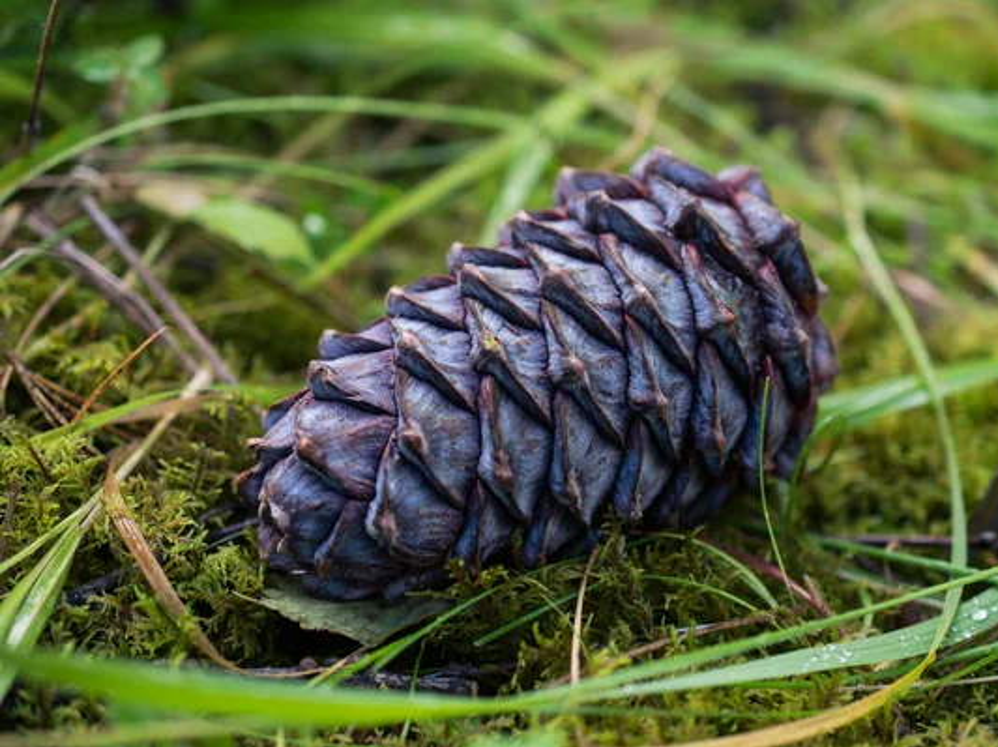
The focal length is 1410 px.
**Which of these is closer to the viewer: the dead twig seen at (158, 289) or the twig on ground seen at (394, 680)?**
The twig on ground.

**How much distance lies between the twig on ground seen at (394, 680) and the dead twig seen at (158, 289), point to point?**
7.7cm.

